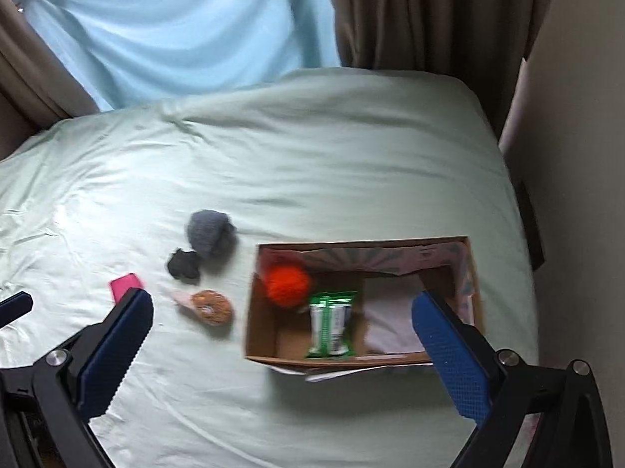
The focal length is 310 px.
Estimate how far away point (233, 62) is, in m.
1.045
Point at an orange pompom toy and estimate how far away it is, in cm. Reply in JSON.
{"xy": [286, 281], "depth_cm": 44.4}
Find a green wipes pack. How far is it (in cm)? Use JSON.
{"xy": [330, 310], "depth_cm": 42.9}
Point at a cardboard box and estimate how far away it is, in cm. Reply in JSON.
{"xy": [278, 335], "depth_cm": 46.4}
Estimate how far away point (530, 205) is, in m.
0.622
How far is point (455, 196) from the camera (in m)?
0.514
